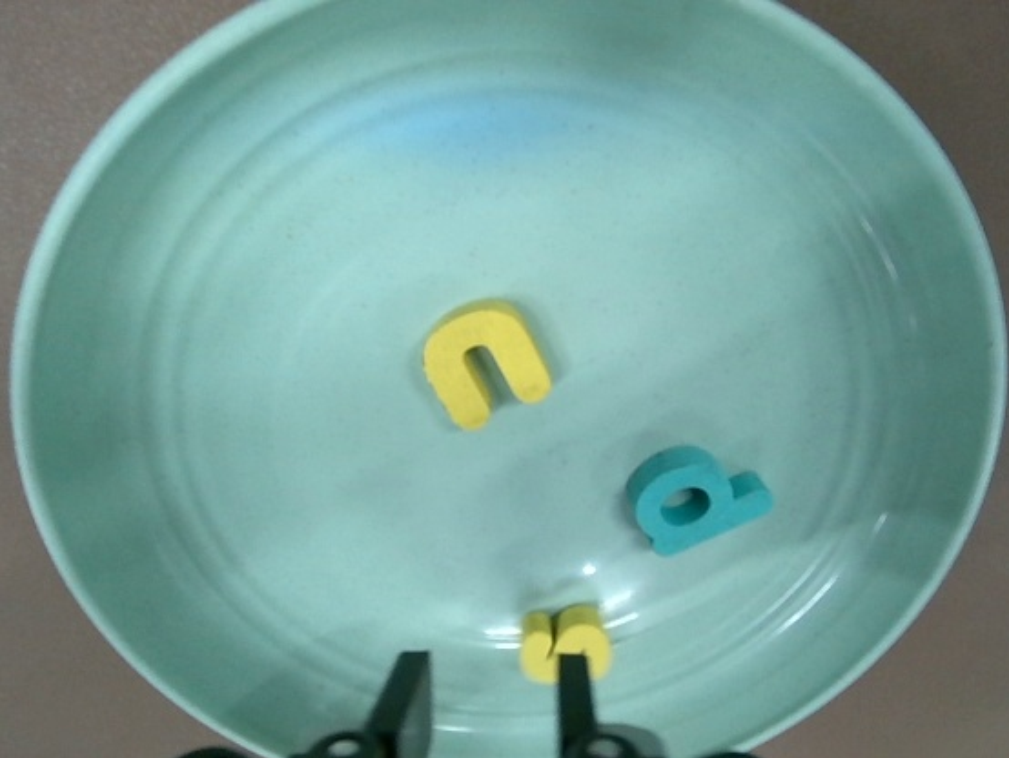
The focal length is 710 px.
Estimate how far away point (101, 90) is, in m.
0.128
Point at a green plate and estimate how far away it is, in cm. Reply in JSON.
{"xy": [734, 241], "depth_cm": 14.4}
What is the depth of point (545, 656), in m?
0.185
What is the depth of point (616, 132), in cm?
13.2
